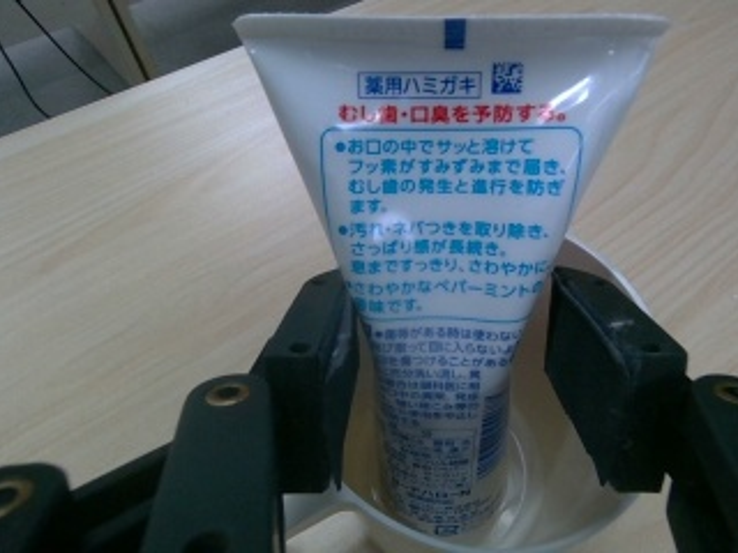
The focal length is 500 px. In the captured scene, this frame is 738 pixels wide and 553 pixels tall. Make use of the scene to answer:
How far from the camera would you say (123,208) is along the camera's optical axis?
263 millimetres

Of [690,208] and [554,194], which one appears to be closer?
[554,194]

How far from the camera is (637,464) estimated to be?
7.2 centimetres

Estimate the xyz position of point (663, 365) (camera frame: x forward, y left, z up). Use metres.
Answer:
(0.068, -0.042, -0.013)

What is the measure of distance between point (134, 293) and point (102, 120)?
0.431 feet

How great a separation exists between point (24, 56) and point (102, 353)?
4.703ft

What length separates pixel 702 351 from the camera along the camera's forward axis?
0.652 ft

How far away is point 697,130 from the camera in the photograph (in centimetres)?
27.7

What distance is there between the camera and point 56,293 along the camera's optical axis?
9.23 inches

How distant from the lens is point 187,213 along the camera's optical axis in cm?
25.9

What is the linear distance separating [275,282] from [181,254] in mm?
49

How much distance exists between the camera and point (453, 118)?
7.4cm

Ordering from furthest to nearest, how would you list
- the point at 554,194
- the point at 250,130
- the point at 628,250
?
the point at 250,130 > the point at 628,250 > the point at 554,194

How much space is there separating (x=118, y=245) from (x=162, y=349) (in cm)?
6.6

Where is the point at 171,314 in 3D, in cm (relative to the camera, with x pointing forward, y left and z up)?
(22.5, 8.5, -1.7)

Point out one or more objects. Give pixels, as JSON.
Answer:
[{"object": "white cup", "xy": [596, 510]}, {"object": "white toothpaste tube", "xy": [441, 231]}]

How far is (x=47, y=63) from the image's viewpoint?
1329 millimetres

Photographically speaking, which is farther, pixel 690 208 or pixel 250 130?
pixel 250 130
